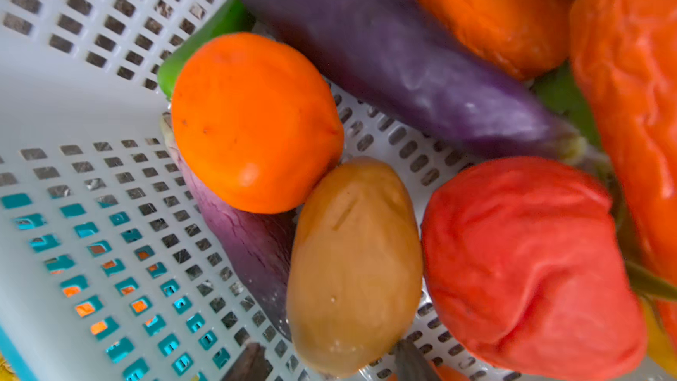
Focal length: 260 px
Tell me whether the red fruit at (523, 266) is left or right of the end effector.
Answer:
Right, I think.
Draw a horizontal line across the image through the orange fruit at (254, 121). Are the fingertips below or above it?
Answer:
In the image, the fingertips are below the orange fruit at (254, 121).
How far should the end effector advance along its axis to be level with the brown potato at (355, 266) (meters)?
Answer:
Around 0.005 meters to go.
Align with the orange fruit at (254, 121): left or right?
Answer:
Hmm, left.
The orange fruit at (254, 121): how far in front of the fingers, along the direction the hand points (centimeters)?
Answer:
Estimated 3.6 centimeters.
